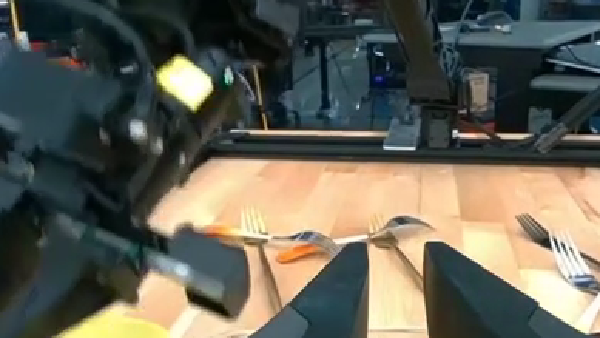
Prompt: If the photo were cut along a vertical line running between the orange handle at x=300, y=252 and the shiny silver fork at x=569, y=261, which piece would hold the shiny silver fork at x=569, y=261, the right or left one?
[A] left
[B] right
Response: [B] right

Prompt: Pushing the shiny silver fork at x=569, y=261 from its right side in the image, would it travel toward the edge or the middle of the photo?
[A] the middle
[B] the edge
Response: [A] the middle

